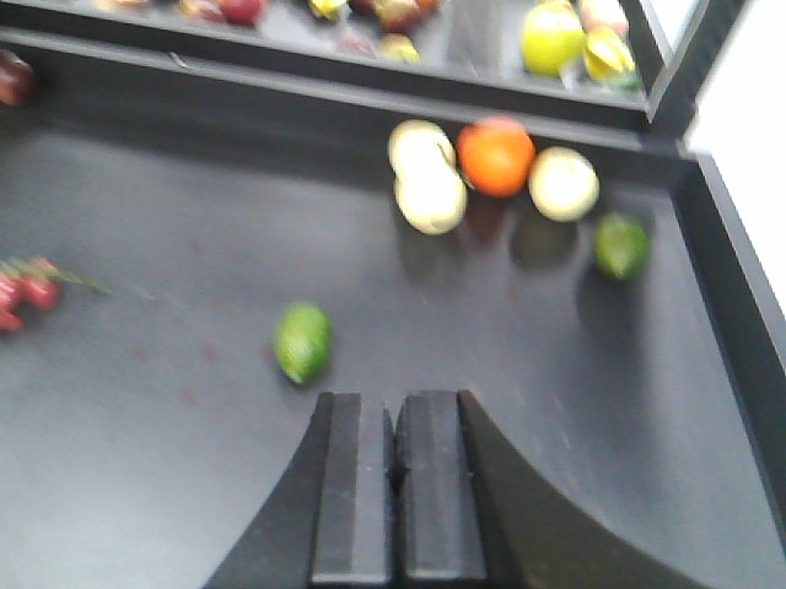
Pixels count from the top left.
Question: How far is the orange located at (495, 146) from me, looking through this camera?
[a] 20.8 inches
[b] 30.2 inches
Answer: [b] 30.2 inches

Question: The small smooth green fruit located at (303, 334) width?
[a] 2.0 inches
[b] 1.0 inches
Answer: [a] 2.0 inches

Question: Do you think the pale round fruit located at (563, 178) or the small smooth green fruit located at (303, 334) is closer to the camera?
[a] the pale round fruit
[b] the small smooth green fruit
Answer: [b] the small smooth green fruit

